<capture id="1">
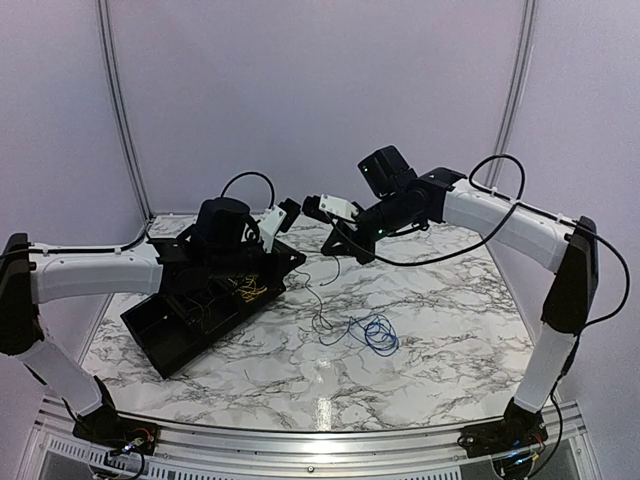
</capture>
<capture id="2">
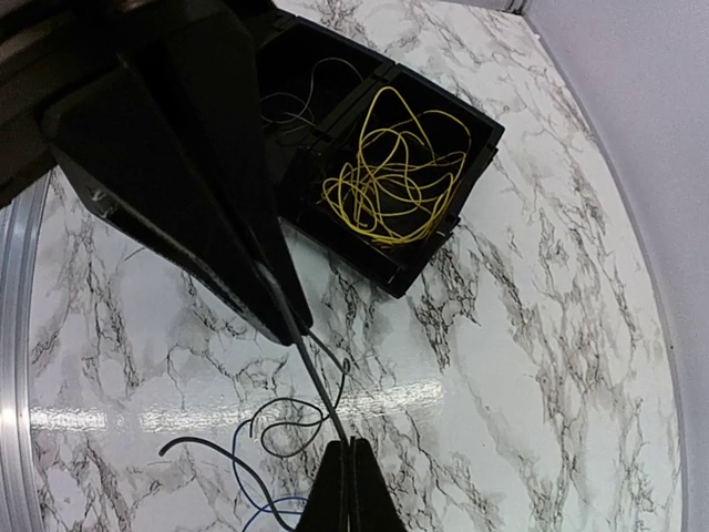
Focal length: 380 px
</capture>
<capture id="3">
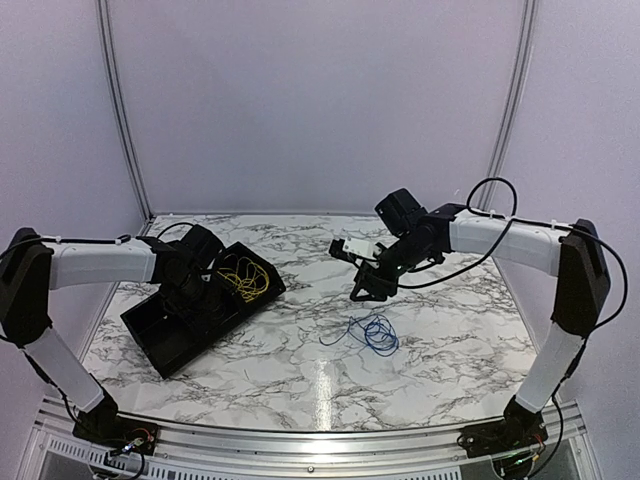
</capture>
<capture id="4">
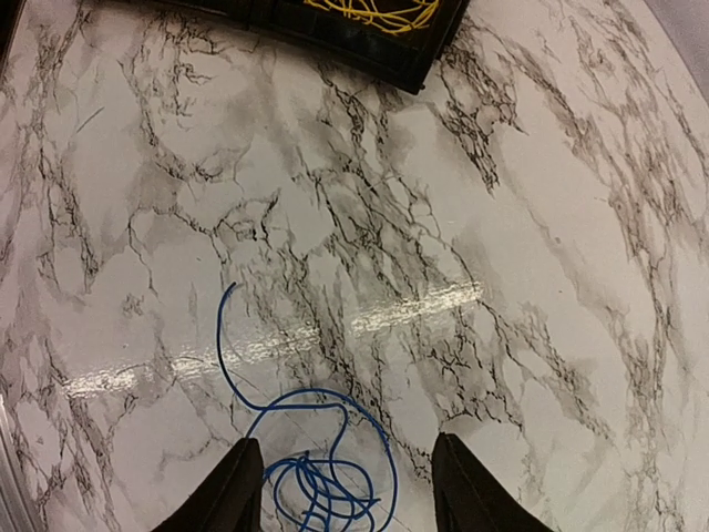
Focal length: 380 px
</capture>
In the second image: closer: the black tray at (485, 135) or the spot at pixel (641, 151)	the black tray at (485, 135)
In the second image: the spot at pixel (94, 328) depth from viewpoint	0.285m
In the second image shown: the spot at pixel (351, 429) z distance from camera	0.288m
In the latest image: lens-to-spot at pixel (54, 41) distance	0.245m
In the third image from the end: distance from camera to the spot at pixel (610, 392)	0.326m
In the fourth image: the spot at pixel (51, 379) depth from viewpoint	0.200m
